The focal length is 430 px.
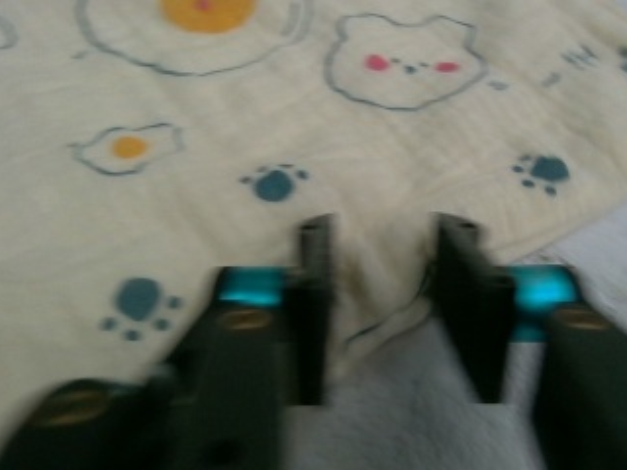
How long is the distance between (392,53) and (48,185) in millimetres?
110

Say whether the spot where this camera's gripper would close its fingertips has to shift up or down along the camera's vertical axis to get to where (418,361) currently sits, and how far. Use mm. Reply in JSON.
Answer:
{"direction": "down", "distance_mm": 24}

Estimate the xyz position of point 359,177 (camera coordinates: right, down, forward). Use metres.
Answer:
(0.012, -0.015, 0.107)

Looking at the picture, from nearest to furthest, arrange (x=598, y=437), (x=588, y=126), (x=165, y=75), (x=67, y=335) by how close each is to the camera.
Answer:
1. (x=598, y=437)
2. (x=67, y=335)
3. (x=588, y=126)
4. (x=165, y=75)

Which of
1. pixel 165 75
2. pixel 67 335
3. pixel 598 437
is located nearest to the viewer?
pixel 598 437

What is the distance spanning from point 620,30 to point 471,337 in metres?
0.139

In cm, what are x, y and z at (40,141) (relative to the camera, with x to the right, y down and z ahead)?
(-7.7, -2.6, 12.4)

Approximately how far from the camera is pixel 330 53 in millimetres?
144

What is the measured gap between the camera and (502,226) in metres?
0.097

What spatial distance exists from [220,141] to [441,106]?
2.54 inches

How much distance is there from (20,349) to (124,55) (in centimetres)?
11.0

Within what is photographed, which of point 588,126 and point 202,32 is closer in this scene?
point 588,126

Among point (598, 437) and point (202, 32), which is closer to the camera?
point (598, 437)

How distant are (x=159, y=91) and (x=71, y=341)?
3.22 inches

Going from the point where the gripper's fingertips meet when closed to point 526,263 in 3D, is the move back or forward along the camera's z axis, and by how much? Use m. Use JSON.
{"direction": "back", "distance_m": 0.019}

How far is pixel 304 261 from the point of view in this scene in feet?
0.260

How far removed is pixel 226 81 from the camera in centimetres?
13.8

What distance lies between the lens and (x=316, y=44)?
5.85 inches

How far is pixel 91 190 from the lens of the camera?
110mm

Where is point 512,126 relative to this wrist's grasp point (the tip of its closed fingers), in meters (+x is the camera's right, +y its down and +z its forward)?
(0.040, -0.037, 0.004)

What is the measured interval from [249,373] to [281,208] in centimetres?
5.3

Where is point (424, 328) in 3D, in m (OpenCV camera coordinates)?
(0.025, 0.021, 0.096)

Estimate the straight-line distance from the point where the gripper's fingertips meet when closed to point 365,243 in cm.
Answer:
1.6

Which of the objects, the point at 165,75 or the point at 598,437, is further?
the point at 165,75

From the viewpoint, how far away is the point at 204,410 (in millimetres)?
50

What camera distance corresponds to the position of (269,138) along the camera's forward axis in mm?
119

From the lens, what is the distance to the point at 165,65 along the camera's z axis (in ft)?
0.488
